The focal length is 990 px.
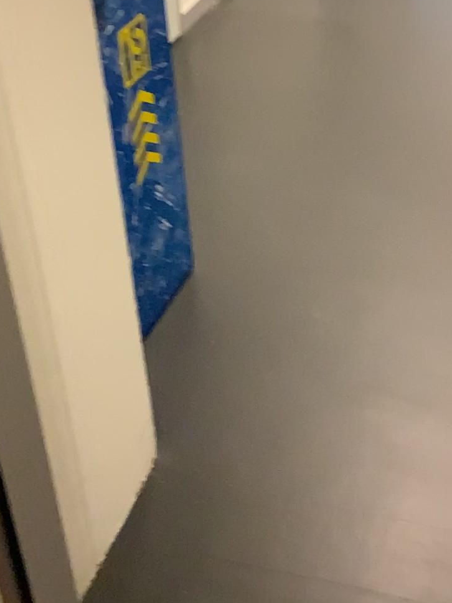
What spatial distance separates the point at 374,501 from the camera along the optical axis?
6.29ft

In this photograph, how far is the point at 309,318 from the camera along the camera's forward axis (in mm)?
2416

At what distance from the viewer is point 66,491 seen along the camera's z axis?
1558 mm

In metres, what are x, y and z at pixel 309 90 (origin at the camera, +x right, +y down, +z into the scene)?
(0.30, -0.77, 3.58)

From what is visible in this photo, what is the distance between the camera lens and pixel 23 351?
1.39 metres

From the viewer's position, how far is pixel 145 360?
228cm

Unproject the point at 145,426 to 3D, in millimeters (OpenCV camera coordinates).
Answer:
(-155, 240, 1956)

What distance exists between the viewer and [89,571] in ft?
5.78

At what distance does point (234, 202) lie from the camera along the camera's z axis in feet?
9.57

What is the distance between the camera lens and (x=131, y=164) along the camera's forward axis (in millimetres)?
2144

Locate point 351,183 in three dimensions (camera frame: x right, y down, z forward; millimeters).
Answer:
(377, -355, 2964)

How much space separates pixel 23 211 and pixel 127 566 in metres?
0.75

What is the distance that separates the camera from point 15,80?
1326mm
